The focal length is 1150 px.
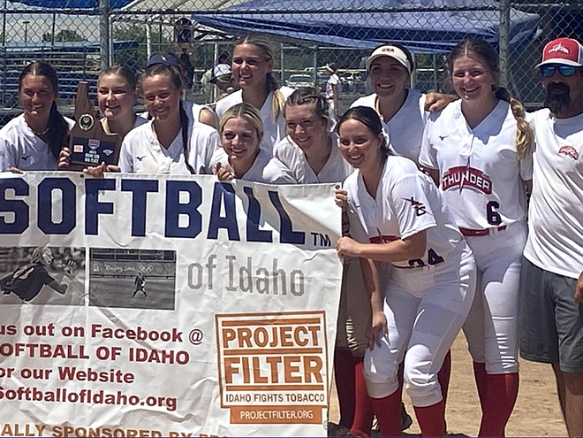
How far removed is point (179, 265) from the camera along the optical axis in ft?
16.0

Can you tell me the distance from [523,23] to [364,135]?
8239 mm

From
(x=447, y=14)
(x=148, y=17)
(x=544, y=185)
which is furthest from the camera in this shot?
(x=447, y=14)

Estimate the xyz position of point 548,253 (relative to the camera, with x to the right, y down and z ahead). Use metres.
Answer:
(1.04, 0.14, 4.74)

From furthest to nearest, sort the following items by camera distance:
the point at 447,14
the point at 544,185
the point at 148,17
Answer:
the point at 447,14
the point at 148,17
the point at 544,185

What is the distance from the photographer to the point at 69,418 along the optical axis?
16.0ft

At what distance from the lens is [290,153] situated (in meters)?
5.02

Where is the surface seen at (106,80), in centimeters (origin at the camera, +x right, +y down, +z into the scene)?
(-83, -62, 511)

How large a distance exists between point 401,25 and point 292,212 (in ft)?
31.3

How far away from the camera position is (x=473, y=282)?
15.8ft

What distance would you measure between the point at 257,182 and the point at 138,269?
626mm

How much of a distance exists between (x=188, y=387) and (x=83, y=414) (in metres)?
0.47

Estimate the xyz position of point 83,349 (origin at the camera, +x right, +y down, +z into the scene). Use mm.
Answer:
(-888, 555, 4883)

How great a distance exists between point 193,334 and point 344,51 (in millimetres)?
11197

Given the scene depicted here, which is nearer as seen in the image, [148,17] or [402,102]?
[402,102]

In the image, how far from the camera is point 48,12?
28.6 feet

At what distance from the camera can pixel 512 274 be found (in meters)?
4.88

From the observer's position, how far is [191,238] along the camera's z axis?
4.86 metres

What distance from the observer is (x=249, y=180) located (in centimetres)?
494

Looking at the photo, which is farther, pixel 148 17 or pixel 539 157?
pixel 148 17

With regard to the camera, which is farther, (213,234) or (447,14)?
(447,14)

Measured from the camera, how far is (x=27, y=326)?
4.90 m

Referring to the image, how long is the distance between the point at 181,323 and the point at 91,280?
1.43ft
